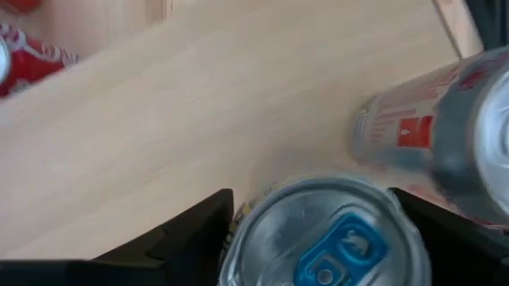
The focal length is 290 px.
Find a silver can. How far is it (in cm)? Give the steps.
Position in the image: (327, 250)
Edge pixels: (231, 242), (422, 242)
Apparent span = 422 - 231 = 191 px
Real span ≈ 5.0 cm
Distance from the camera = focal length × real span / apparent span = 290 × 5.0 / 191 = 7.6 cm
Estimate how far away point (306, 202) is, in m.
0.076
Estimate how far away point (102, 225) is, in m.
0.199
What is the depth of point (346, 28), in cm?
20.2
